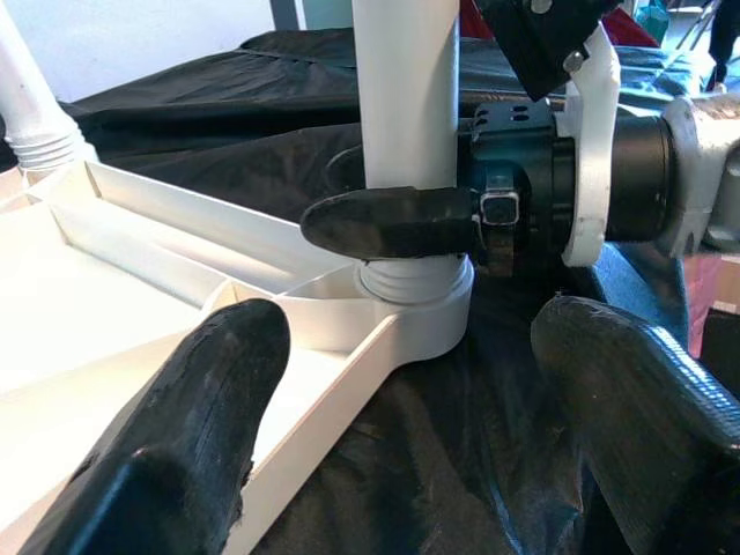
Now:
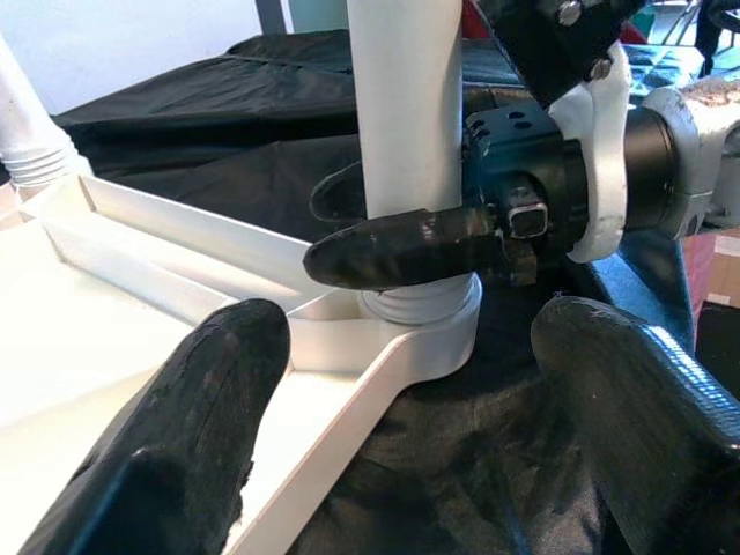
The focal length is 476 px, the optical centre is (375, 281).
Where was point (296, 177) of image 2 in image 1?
[300, 166]
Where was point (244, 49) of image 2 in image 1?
[257, 44]
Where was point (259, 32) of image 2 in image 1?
[272, 29]
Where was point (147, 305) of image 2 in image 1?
[149, 285]
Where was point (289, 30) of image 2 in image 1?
[302, 27]
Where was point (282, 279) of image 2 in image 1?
[280, 263]
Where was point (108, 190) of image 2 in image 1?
[113, 176]
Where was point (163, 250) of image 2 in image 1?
[167, 233]
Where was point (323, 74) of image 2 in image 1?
[334, 70]
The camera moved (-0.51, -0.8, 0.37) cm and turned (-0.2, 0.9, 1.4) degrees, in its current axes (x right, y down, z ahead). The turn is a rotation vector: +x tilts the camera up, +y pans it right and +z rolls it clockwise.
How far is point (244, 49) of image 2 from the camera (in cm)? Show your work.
Match in image 1: (257, 44)
Lens distortion: small
Corrected for the turn = (257, 44) rotated by (0.2, -0.9, -1.4) degrees = (243, 44)
Parallax in y = 44 - 49 = -5 px, too small to triangulate
Depth ~ 69.9 cm
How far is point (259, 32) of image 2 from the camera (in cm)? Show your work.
Match in image 1: (272, 29)
Lens distortion: small
Corrected for the turn = (272, 29) rotated by (0.2, -0.9, -1.4) degrees = (258, 29)
Parallax in y = 29 - 32 = -3 px, too small to triangulate
Depth ~ 77.9 cm
